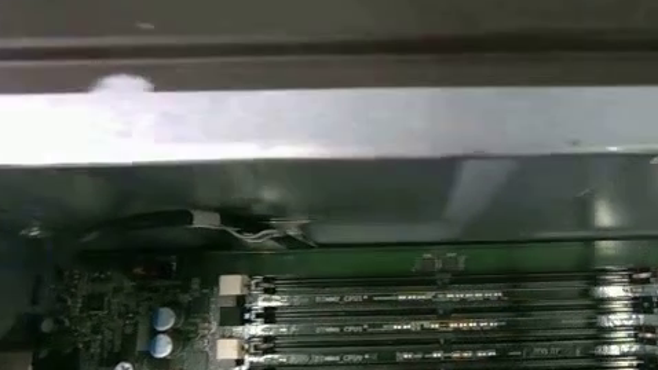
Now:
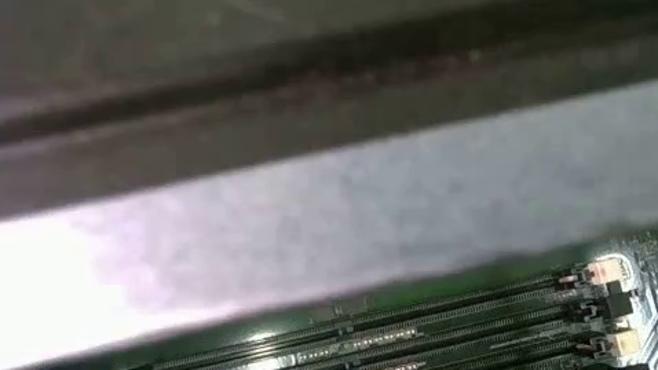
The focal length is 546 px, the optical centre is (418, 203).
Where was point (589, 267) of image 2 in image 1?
out of view
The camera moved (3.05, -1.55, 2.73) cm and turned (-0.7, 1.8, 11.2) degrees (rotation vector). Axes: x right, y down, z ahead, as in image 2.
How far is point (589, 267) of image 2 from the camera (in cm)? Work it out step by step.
Same point in image 1: out of view, so can't triangulate
Estimated depth: about 16.2 cm
